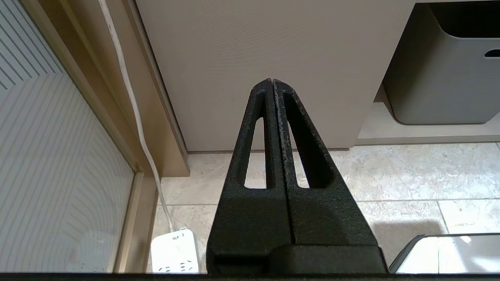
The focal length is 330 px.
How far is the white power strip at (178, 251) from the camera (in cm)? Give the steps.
True span ≈ 9.5 cm
Opposite edges: (150, 253), (196, 250)
Span in pixels = √((196 - 150)² + (253 - 250)²) = 46 px
Distance = focal length · true span / span in pixels = 330 · 9.5 / 46 = 68.2 cm
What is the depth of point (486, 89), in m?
0.69
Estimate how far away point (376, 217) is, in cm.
73.2
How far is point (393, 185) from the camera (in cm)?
77.1
